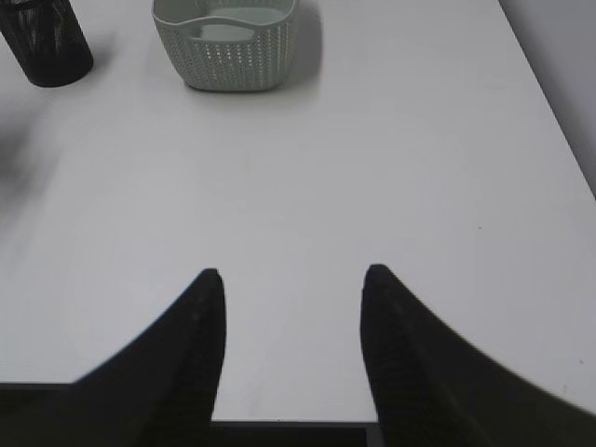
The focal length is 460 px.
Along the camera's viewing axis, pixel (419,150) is 0.446 m out.
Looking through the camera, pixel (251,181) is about 0.427 m away.
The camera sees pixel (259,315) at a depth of 0.342 m.
